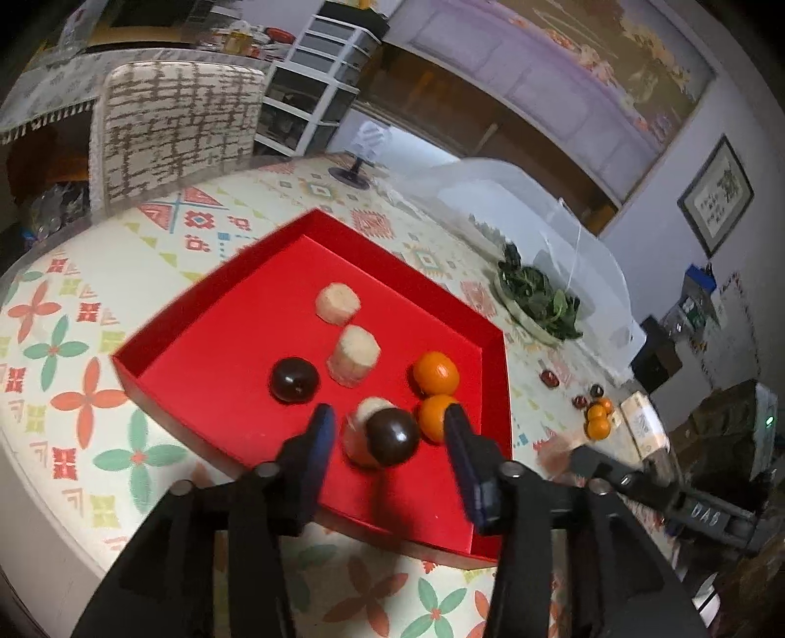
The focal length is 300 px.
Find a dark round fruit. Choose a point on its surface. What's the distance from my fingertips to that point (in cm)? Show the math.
Where the fingertips would meet: pixel (389, 411), depth ≈ 13.1 cm
Dark round fruit: pixel (293, 377), depth ≈ 15.6 cm
Forward = object depth - fingertip depth = 15.6 - 13.1 = 2.5 cm
Right of the fingertips ≈ -5.2 cm
Down from the fingertips ≈ -1.1 cm
Straight-line distance = sqrt(forward^2 + right^2 + down^2) = sqrt(2.5^2 + (-5.2)^2 + (-1.1)^2) = 5.9 cm
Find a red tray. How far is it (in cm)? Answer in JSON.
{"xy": [197, 366], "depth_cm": 14.8}
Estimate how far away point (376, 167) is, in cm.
63.6
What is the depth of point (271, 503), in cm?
6.5
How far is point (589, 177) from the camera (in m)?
1.189
